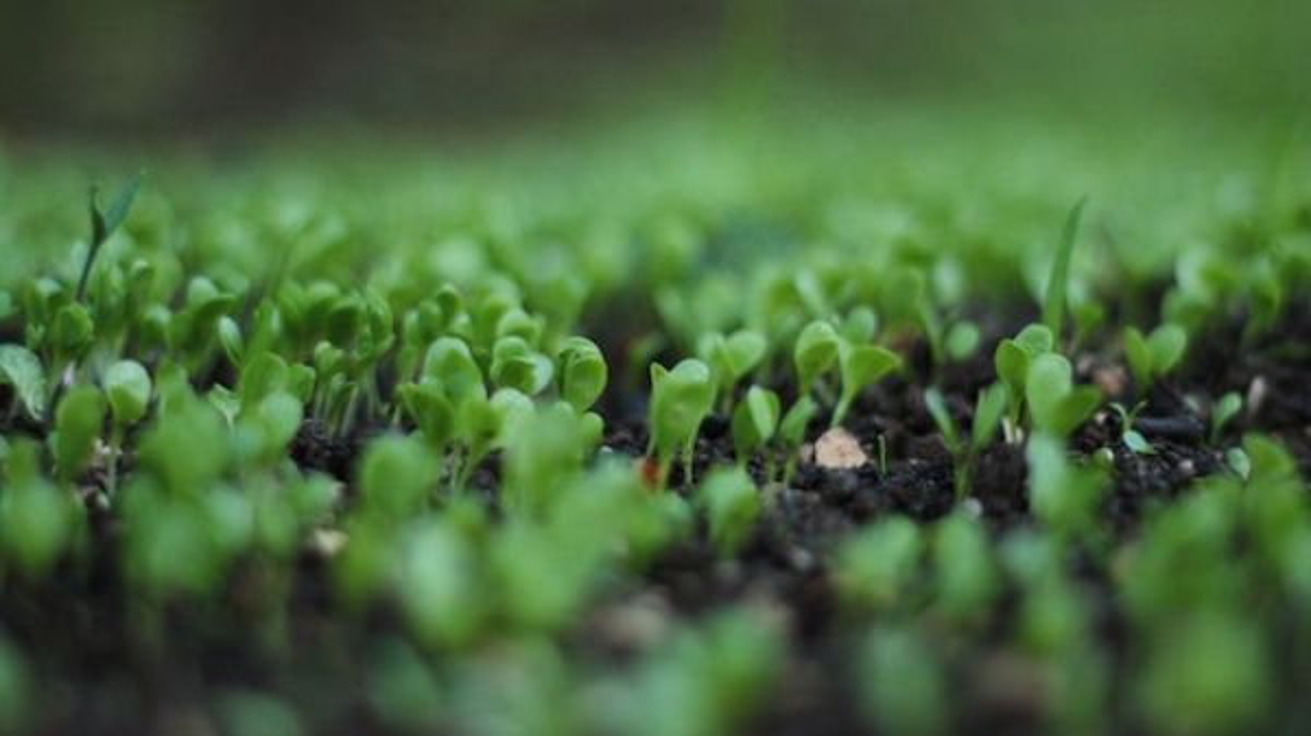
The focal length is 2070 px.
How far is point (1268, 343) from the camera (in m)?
0.444
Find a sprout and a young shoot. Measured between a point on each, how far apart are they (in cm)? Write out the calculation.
Sprout: pixel (1060, 274), depth: about 40.6 cm
Young shoot: pixel (125, 407), depth: about 36.5 cm
Offset across the image: about 17.5 cm
Depth offset = 40.6 - 36.5 = 4.1 cm
Total distance = sqrt(offset across the image^2 + depth offset^2) = sqrt(17.5^2 + 4.1^2) = 18.0 cm
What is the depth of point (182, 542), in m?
0.307
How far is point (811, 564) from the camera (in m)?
0.342
